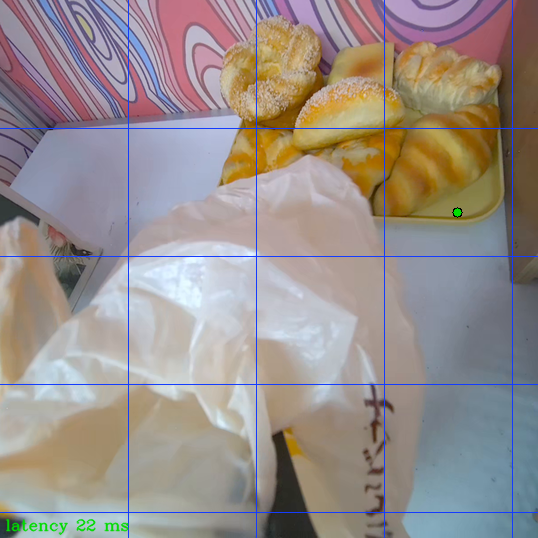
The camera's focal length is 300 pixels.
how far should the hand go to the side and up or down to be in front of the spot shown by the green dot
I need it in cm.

right: 19.0 centimetres and up: 0.2 centimetres

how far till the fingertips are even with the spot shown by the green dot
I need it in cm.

21.9 centimetres

